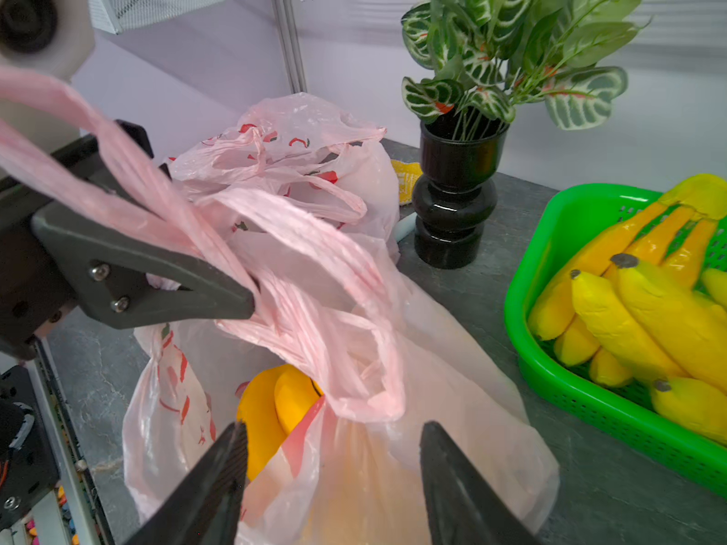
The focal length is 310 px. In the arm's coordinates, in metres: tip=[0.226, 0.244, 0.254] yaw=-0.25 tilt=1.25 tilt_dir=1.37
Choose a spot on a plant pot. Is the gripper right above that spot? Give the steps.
Plant pot: pixel (455, 191)
Going straight down, the gripper lands at: (373, 540)
Offset right in the picture ≈ 0.127 m
Offset up in the picture ≈ 0.283 m
Picture right, in the arm's axes = (cos(yaw), sin(yaw)) = (cos(-0.25), sin(-0.25)) = (0.969, -0.247)
Picture up, in the arm's axes = (-sin(yaw), cos(yaw)) = (0.247, 0.969)
Move = offset right * picture right + offset up * picture up = 0.127 * (0.969, -0.247) + 0.283 * (0.247, 0.969) = (0.193, 0.243) m
New position = tip + move = (0.226, 0.244) + (0.193, 0.243) = (0.419, 0.487) m
Length of the move = sqrt(0.193^2 + 0.243^2) = 0.310 m
Lined up (within 0.02 m)? 0.310 >= 0.02, so no
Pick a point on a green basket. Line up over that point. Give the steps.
Green basket: pixel (583, 209)
Going straight down, the gripper lands at: (373, 540)
Offset right in the picture ≈ 0.279 m
Offset up in the picture ≈ 0.276 m
Picture right, in the arm's axes = (cos(yaw), sin(yaw)) = (cos(-0.25), sin(-0.25)) = (0.969, -0.247)
Picture up, in the arm's axes = (-sin(yaw), cos(yaw)) = (0.247, 0.969)
Move = offset right * picture right + offset up * picture up = 0.279 * (0.969, -0.247) + 0.276 * (0.247, 0.969) = (0.339, 0.199) m
New position = tip + move = (0.226, 0.244) + (0.339, 0.199) = (0.565, 0.443) m
Length of the move = sqrt(0.339^2 + 0.199^2) = 0.393 m
Already lined up (within 0.02 m)? 0.393 >= 0.02, so no
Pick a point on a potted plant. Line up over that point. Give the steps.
Potted plant: pixel (507, 52)
Going straight down, the gripper lands at: (373, 540)
Offset right in the picture ≈ 0.148 m
Offset up in the picture ≈ 0.266 m
Picture right, in the arm's axes = (cos(yaw), sin(yaw)) = (cos(-0.25), sin(-0.25)) = (0.969, -0.247)
Picture up, in the arm's axes = (-sin(yaw), cos(yaw)) = (0.247, 0.969)
Move = offset right * picture right + offset up * picture up = 0.148 * (0.969, -0.247) + 0.266 * (0.247, 0.969) = (0.209, 0.221) m
New position = tip + move = (0.226, 0.244) + (0.209, 0.221) = (0.435, 0.465) m
Length of the move = sqrt(0.209^2 + 0.221^2) = 0.304 m
Already lined up (within 0.02 m)? 0.304 >= 0.02, so no
